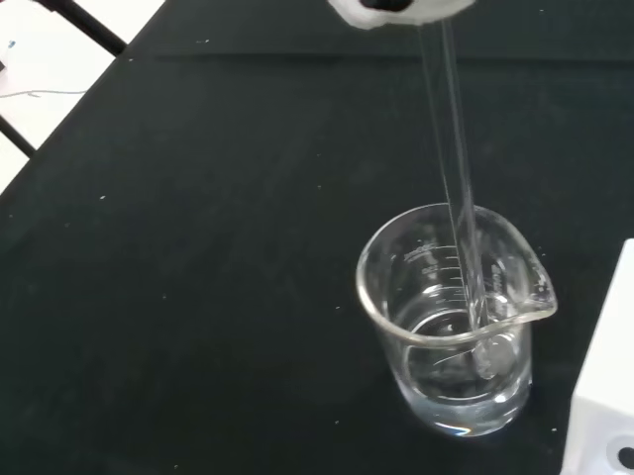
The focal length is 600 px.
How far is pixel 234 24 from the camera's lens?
58.8cm

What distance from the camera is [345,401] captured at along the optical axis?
322 millimetres

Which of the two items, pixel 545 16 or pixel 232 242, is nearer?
pixel 232 242

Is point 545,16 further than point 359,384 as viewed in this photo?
Yes

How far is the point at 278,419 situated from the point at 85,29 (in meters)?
0.473

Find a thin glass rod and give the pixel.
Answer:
(458, 193)

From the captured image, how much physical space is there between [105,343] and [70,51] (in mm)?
1994

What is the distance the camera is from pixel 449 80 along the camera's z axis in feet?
1.501

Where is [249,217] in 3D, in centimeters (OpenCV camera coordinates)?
(-5.0, -1.5, 42.4)

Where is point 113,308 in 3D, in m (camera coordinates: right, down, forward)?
(-0.137, 0.047, 0.405)

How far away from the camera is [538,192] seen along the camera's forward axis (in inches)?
14.70

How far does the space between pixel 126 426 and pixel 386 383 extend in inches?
5.93

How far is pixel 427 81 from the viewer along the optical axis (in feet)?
1.521

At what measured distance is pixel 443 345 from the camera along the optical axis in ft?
0.717

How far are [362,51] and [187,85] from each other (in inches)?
6.25

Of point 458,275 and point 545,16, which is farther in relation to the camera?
point 545,16

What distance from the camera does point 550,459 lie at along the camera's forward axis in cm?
27.9

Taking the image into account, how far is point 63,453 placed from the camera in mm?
347
